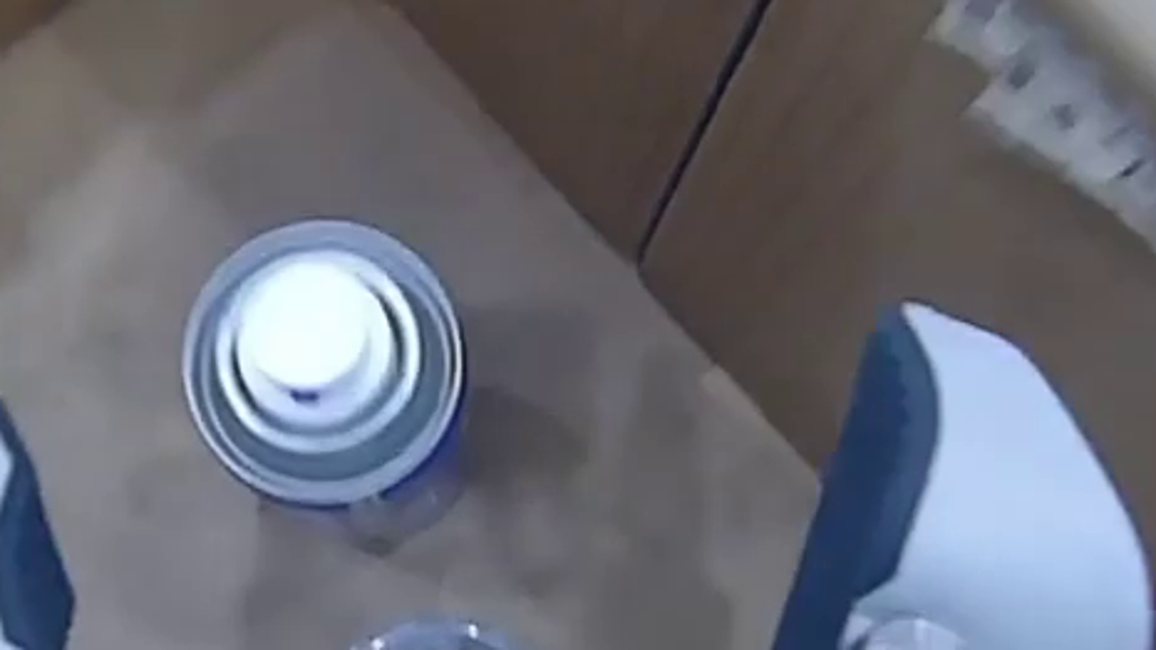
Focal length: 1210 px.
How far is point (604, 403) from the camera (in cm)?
27.6
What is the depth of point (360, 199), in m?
0.29
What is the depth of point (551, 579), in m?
0.27
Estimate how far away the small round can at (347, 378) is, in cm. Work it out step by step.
Physical size ≈ 4.2 cm
Edges: (184, 358), (463, 393)
Apparent size = √((463 − 184)² + (393 − 358)²) = 281 px
Depth = focal length × physical size ÷ apparent size = 1210 × 4.2 ÷ 281 = 18.1 cm
